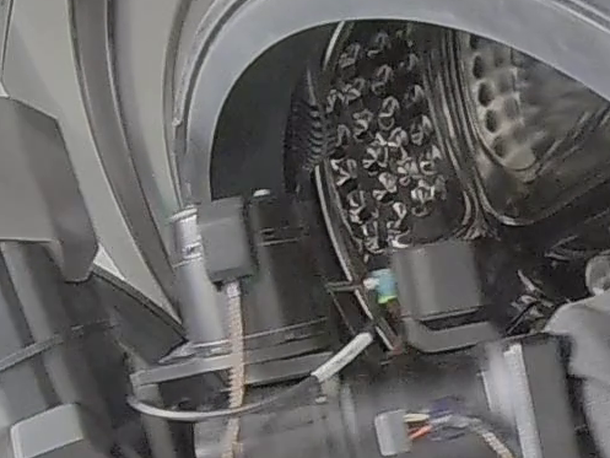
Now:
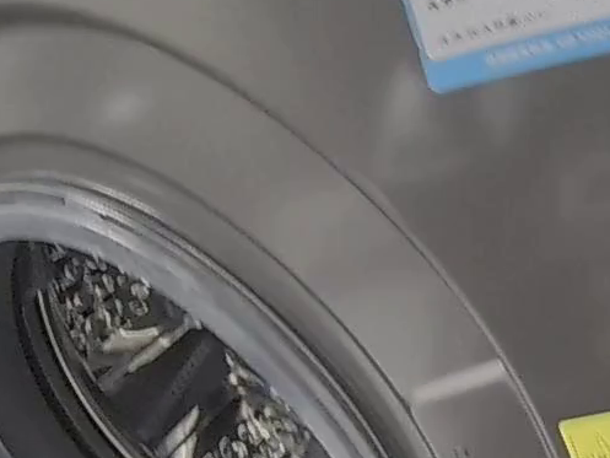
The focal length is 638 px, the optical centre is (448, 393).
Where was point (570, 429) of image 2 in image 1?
out of view
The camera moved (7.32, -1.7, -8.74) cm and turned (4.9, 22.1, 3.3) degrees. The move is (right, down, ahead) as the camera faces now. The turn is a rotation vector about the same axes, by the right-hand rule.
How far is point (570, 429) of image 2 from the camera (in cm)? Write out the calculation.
Same point in image 1: out of view, so can't triangulate
Depth by eye ≈ 18.0 cm
